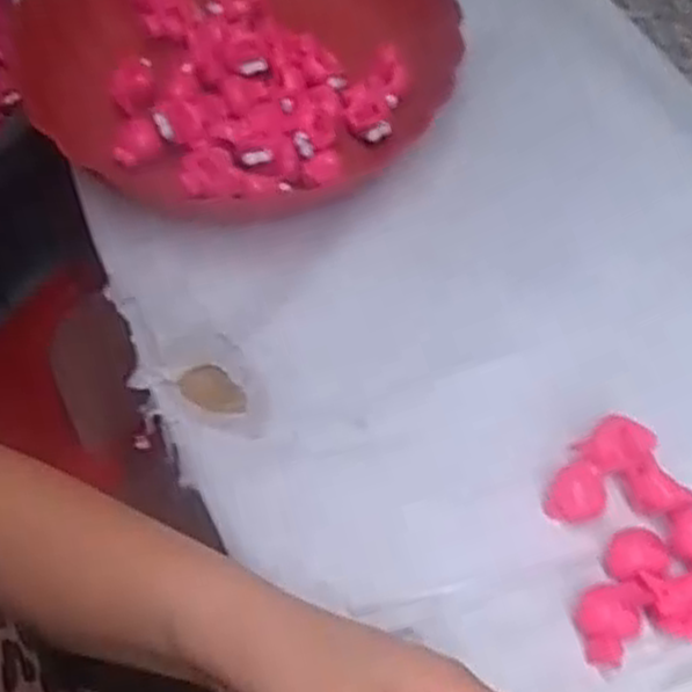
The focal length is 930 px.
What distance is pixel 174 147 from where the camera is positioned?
0.52 meters

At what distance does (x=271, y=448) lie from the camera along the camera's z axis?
1.441 ft

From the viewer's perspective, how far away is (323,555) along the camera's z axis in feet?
1.34

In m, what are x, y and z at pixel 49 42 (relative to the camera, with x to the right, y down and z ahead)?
(-0.196, -0.201, 0.608)

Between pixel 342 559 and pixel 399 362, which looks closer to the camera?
pixel 342 559

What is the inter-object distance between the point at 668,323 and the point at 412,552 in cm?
17.1

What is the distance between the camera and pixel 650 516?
0.41 meters

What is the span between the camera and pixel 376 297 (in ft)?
1.53

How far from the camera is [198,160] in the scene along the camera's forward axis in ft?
1.69

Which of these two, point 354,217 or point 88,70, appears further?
point 88,70

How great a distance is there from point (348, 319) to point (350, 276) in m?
0.03

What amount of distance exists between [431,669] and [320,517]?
0.369 ft

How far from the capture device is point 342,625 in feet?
1.10

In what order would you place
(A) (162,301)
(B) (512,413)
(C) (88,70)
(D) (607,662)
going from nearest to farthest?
(D) (607,662) → (B) (512,413) → (A) (162,301) → (C) (88,70)

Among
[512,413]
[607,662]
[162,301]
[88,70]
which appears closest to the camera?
[607,662]

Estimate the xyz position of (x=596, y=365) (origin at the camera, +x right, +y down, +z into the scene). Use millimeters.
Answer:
(121, 9, 446)

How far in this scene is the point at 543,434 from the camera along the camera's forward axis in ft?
1.42

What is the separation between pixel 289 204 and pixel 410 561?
0.670 ft

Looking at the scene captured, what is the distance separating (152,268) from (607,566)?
10.87 inches

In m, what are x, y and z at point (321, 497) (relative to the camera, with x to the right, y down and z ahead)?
(-0.011, 0.069, 0.424)

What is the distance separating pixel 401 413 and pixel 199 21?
30.2 centimetres

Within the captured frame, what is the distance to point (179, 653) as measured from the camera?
0.35 metres
